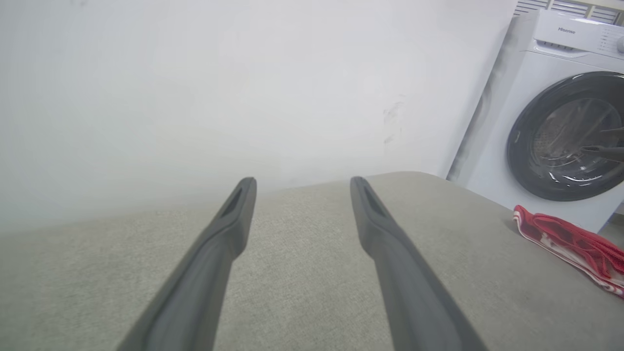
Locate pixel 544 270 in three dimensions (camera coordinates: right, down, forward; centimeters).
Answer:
(32.0, 14.3, 31.5)

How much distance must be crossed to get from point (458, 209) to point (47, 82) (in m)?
0.702

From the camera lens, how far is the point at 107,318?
0.173m

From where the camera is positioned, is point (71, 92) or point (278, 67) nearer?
point (71, 92)

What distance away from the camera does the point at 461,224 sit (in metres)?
0.389

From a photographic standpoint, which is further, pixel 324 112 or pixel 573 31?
pixel 573 31

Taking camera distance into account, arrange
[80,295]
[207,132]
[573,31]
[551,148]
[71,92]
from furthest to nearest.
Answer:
[551,148]
[573,31]
[207,132]
[71,92]
[80,295]

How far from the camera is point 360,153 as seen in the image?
746mm

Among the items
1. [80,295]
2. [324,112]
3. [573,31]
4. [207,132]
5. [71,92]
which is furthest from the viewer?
[573,31]

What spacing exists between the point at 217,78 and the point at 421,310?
0.494 m

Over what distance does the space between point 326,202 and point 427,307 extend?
1.116ft

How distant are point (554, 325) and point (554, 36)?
0.998 metres

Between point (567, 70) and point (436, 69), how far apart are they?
472 mm

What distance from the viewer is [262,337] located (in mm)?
180

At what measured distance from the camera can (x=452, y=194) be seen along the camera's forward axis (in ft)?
1.670

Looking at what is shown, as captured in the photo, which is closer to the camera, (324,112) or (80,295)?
(80,295)

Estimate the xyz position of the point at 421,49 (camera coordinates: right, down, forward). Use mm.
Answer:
(329, -351, 712)

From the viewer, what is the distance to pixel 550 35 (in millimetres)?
776

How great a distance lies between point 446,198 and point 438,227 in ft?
0.449

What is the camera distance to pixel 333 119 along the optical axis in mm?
639

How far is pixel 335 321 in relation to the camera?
20.1 cm

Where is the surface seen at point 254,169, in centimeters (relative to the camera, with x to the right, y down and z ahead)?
(-13.7, 0.5, 57.0)

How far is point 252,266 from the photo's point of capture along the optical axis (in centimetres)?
24.2
